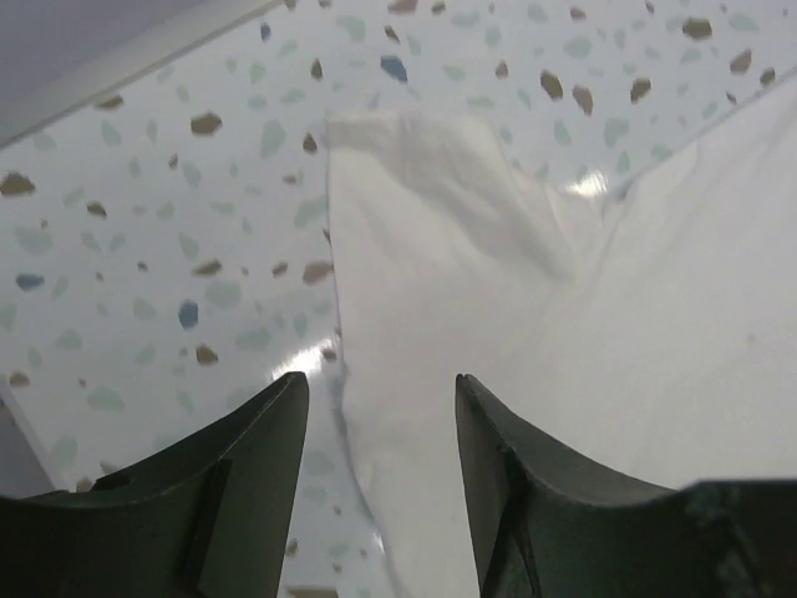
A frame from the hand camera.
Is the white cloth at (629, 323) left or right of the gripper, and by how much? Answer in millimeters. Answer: 151 millimeters right
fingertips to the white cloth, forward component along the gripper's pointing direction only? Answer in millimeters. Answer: approximately 114 millimeters
